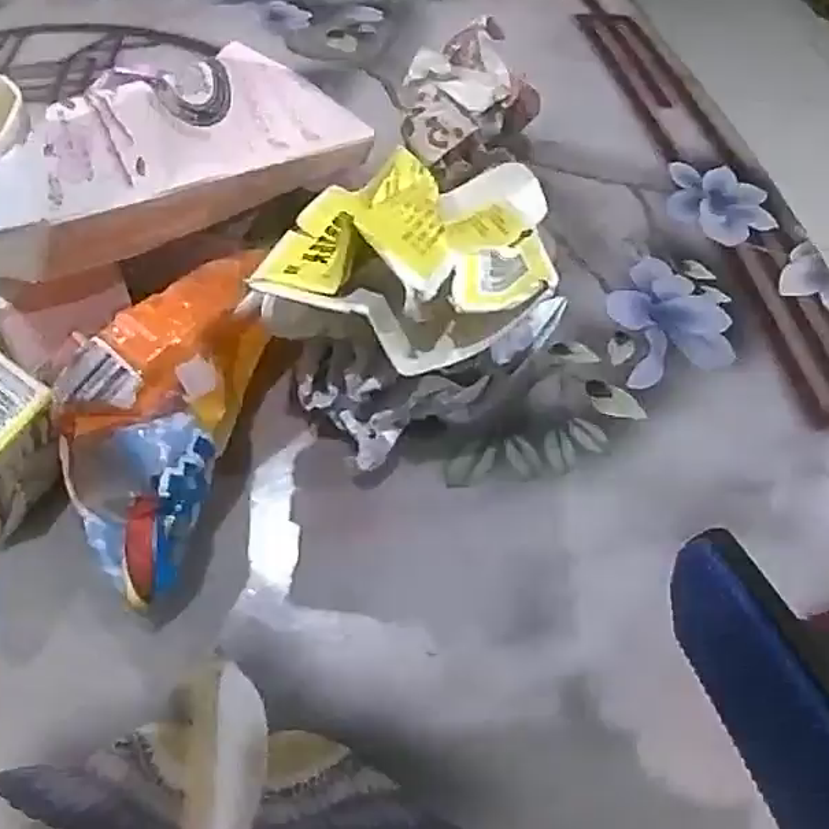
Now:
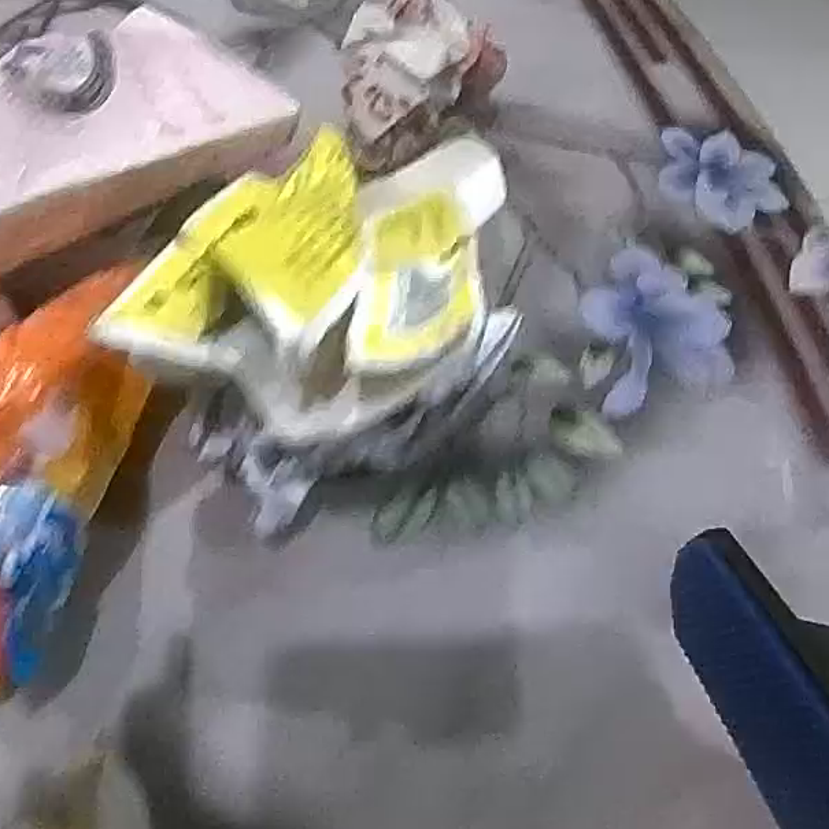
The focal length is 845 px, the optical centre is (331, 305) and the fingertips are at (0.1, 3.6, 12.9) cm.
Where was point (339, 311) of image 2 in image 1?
[445, 274]
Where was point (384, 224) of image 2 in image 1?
[454, 225]
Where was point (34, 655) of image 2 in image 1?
[171, 571]
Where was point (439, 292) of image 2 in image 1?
[515, 265]
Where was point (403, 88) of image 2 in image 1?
[457, 120]
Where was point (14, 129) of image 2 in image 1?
[159, 132]
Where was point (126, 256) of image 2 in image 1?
[233, 249]
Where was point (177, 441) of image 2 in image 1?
[277, 403]
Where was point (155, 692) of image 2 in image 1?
[268, 606]
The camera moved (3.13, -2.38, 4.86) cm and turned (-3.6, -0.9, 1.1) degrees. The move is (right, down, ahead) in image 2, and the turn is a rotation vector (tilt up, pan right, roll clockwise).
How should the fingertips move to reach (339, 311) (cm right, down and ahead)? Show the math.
Same point in image 1: (445, 274)
Lens distortion: small
Corrected for the turn = (445, 274) rotated by (3.6, 0.9, -1.1) degrees = (458, 218)
Shift in x = 458 - 339 = 119 px
Pixels from centre = 458 - 331 = 127 px
Depth = (focal length * move right - pixels from centre * move ahead) / shift = (845 * 3.13 - 127 * 4.86) / 119 = (2644.85 - 617.22) / 119 = 2027.63 / 119 = 17.0 cm
Right of the camera = (x - centre x) * depth / focal length = (339 - 331) * 17.0 / 845 = 0.2 cm
Down from the camera = (y - centre y) * depth / focal length = (311 - 305) * 17.0 / 845 = 0.1 cm
From the fingertips = (right, down, depth) - fingertips = (0.2, 0.1, 17.0) - (0.1, 3.6, 12.9) = (0.1, -3.5, 4.1) cm
Between the fingers? no
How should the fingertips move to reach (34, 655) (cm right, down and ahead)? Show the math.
Same point in image 1: (171, 571)
Lens distortion: too large to triangulate
Estimated depth ≈ 18.0 cm
Right of the camera ≈ -7.1 cm
Down from the camera ≈ 8.3 cm
From the fingertips = (right, down, depth) - fingertips = (-7.1, 8.3, 18.0) - (0.1, 3.6, 12.9) = (-7.2, 4.7, 5.1) cm
Between the fingers? no
